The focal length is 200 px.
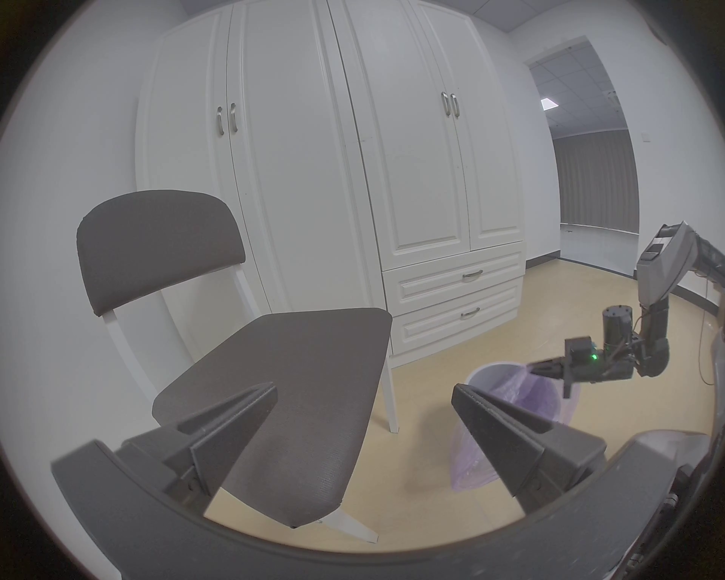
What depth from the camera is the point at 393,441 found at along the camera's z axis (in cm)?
51.0

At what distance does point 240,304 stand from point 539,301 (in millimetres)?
1676

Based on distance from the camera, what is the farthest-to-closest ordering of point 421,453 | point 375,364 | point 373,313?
point 421,453 → point 373,313 → point 375,364

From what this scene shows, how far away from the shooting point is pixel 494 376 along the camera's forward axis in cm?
42.4

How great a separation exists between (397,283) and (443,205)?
13.50 inches

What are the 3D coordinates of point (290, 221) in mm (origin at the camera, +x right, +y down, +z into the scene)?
(-221, -214, 562)

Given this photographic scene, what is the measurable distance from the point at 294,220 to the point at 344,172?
21.7cm

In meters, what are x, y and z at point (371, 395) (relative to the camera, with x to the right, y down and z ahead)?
(0.011, 0.126, 0.218)

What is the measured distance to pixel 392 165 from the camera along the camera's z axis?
57.9 cm

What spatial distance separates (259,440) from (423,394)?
65.3cm

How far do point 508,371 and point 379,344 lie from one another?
15.41 inches

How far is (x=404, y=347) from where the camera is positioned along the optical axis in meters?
0.806

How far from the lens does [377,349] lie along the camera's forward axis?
29.4cm

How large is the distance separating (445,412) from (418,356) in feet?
0.995

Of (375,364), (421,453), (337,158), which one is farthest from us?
(337,158)

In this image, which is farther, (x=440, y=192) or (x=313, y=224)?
(x=440, y=192)

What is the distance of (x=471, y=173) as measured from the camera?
0.645 m

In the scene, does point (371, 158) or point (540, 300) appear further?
point (540, 300)

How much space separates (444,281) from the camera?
0.747 meters

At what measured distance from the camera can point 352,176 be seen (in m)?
0.563

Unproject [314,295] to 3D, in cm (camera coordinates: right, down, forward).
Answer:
(-16.1, 1.5, 64.9)

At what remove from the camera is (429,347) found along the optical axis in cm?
84.5

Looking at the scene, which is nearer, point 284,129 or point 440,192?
point 284,129
